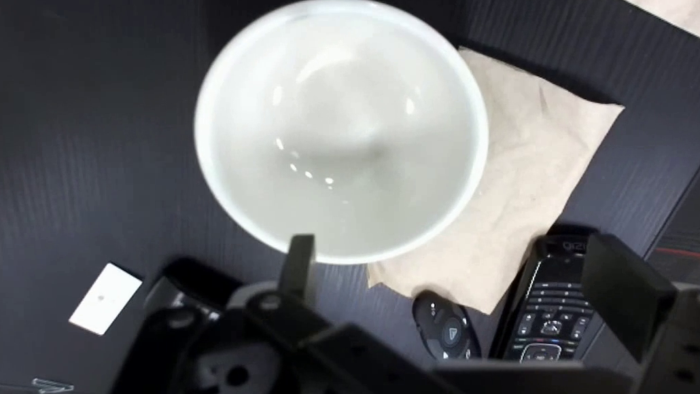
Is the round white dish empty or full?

It looks empty

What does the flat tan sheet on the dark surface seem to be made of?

Paper, like a napkin

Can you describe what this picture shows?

A view from above of a dark wood-grain surface with a white bowl, a brown paper sheet, a black remote with buttons, a small dark device and a small white rectangle, with dark gripper parts along the bottom edge.

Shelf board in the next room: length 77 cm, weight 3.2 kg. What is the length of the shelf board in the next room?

The shelf board is 77 cm long.

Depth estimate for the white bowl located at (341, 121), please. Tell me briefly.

Around 28.2 cm.

